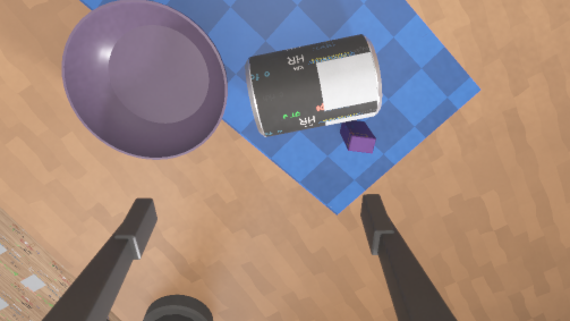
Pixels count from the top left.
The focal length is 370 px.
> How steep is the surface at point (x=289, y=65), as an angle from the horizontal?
roughly 50°
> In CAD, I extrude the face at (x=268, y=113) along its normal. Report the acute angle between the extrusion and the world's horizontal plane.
roughly 80°
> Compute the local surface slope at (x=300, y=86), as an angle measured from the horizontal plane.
roughly 18°
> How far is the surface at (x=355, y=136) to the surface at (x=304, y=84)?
roughly 0.08 meters
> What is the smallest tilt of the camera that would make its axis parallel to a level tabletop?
roughly 65°
